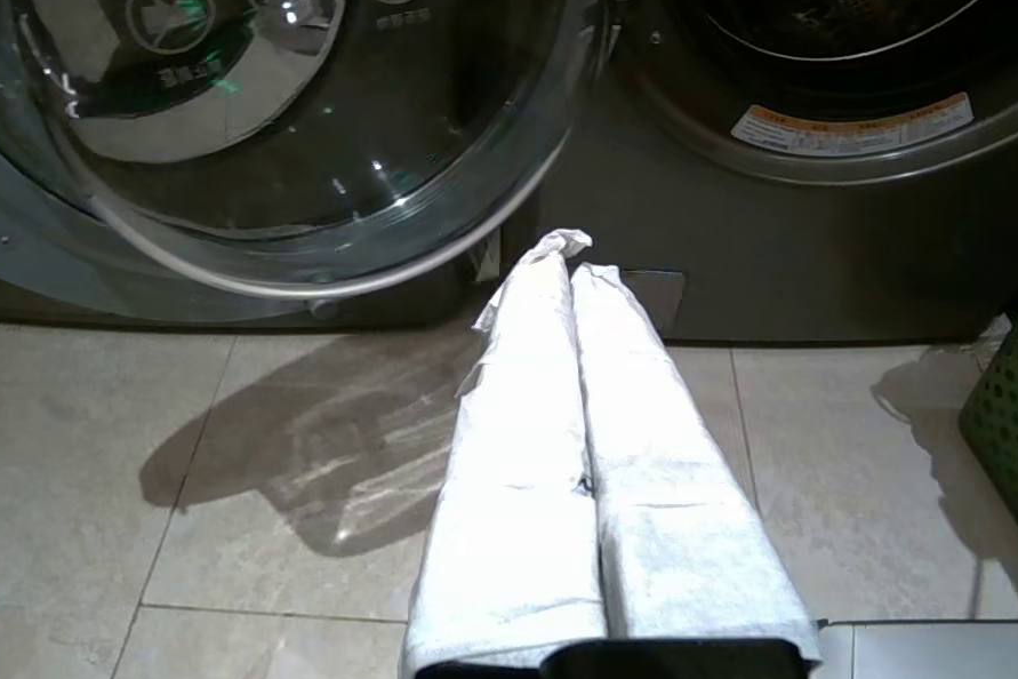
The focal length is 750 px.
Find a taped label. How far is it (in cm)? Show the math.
Position in the image: (816, 138)
Edges: (732, 135), (971, 120)
Size in the image = sqrt((971 - 732)^2 + (135 - 120)^2) = 239 px
Real size: about 24.1 cm
Depth = focal length * real size / size in the image = 750 * 24.1 / 239 = 75.6 cm
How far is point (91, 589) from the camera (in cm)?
78.9
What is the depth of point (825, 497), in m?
0.866
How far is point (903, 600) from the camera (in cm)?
79.0
